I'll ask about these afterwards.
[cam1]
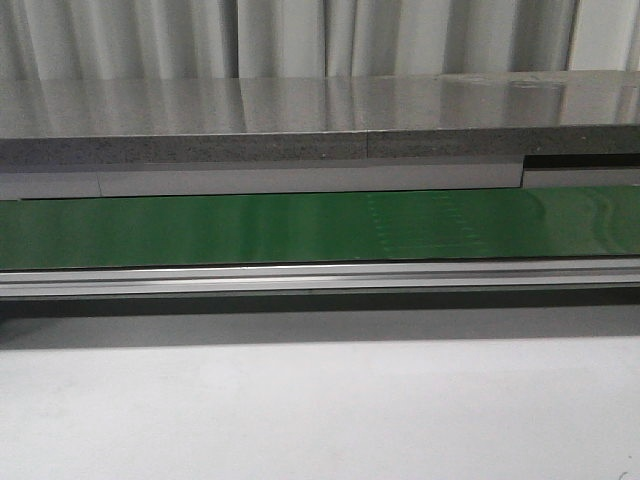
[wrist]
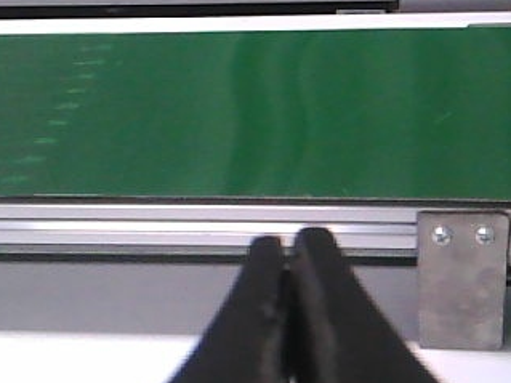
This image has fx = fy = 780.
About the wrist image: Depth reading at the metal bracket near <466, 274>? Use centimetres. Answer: 29.9 centimetres
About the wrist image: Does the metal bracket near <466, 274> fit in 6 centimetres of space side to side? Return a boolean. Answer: true
